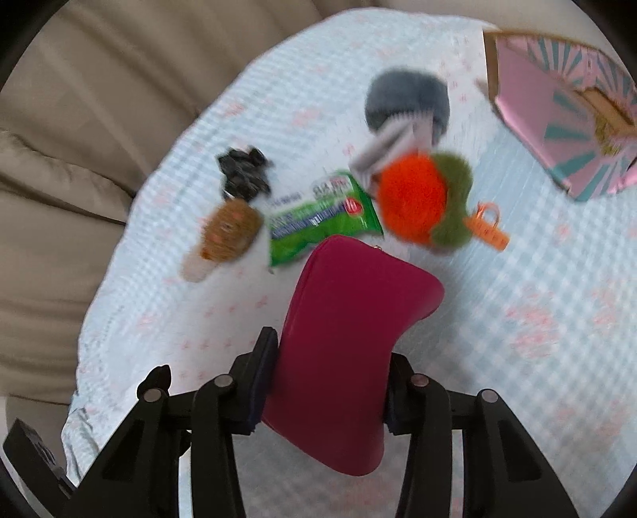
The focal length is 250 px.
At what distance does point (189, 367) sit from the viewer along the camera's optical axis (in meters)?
0.253

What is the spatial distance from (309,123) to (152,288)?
0.341m

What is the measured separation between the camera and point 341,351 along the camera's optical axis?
83 mm

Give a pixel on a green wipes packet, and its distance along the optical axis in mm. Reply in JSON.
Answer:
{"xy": [322, 217], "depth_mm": 210}

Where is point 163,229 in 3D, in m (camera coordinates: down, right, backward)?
(-0.070, -0.259, -0.350)

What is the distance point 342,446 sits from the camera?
2.96 inches

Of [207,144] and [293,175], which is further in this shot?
[207,144]

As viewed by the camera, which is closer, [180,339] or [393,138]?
[393,138]

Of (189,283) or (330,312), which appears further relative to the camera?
(189,283)

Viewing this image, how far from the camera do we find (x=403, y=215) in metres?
0.167

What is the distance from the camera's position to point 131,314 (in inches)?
13.43

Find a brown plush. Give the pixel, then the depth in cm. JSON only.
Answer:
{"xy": [229, 231], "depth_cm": 23.6}

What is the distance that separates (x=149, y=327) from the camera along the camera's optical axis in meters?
0.309

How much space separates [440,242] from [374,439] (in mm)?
138

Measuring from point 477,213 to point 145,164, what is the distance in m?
0.653

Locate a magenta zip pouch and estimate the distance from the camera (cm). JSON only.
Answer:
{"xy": [346, 339], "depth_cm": 8.4}

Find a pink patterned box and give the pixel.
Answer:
(557,119)

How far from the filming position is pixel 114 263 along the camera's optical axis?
1.400 feet

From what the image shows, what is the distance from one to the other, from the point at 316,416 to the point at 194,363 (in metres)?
0.233

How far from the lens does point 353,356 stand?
0.269 ft

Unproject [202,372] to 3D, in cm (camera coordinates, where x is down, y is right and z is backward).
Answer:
(11.6, -13.3, -24.3)
